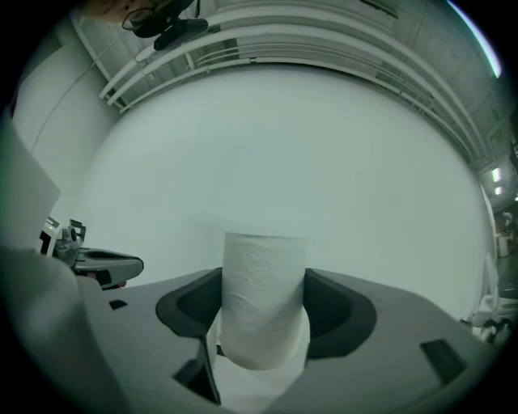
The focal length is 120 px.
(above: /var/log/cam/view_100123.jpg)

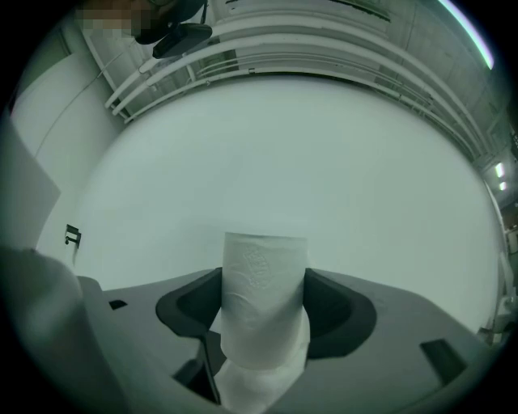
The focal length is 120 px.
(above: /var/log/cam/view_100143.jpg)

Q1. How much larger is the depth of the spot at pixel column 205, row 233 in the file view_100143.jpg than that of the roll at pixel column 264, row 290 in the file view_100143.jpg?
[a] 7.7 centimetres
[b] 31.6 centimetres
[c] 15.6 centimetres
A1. c

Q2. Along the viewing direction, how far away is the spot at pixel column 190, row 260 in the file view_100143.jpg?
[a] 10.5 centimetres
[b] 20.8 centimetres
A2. b

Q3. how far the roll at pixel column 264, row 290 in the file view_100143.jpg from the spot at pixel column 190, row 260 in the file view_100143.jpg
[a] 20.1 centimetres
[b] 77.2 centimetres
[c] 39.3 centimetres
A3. a

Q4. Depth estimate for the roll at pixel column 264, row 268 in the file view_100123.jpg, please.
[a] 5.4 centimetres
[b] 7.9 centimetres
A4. b

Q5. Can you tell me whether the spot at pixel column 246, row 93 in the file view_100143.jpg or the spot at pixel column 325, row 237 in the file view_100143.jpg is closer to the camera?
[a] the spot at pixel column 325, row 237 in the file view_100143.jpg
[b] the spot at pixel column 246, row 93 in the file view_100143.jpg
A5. a

